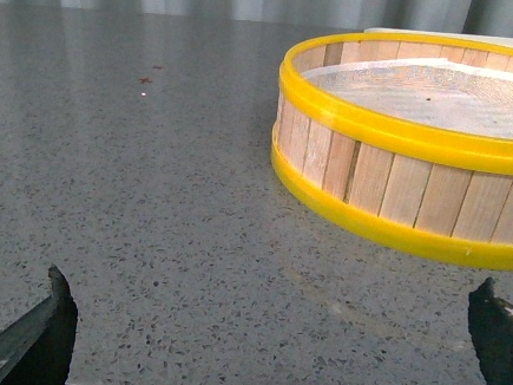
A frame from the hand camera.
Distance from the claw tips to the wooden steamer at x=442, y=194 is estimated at 6.0 in.
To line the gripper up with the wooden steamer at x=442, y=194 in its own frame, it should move 3.7 in to the right and 1.4 in down.
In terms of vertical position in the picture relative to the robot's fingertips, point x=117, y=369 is further down.
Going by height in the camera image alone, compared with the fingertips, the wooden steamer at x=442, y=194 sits higher.
